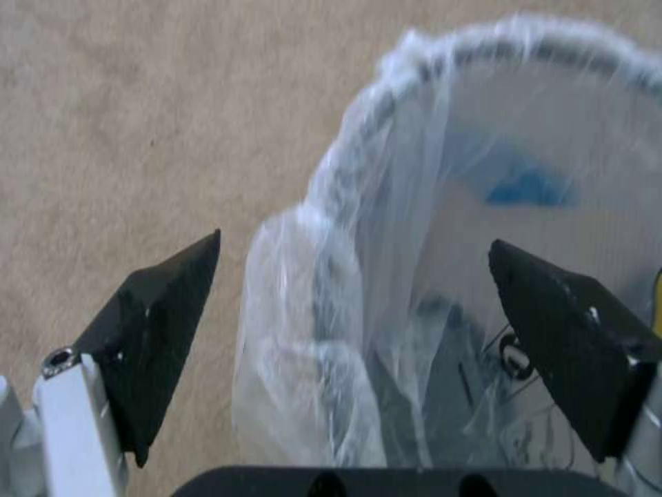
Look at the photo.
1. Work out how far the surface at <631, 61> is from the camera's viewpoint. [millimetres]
About 168 millimetres.
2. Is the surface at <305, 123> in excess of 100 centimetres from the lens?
No.
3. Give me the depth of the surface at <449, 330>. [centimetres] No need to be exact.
About 35 centimetres.
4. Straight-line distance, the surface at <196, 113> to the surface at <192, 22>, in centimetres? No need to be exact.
About 14 centimetres.
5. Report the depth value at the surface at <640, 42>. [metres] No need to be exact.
About 0.53 metres.
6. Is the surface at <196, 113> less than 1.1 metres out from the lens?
Yes.
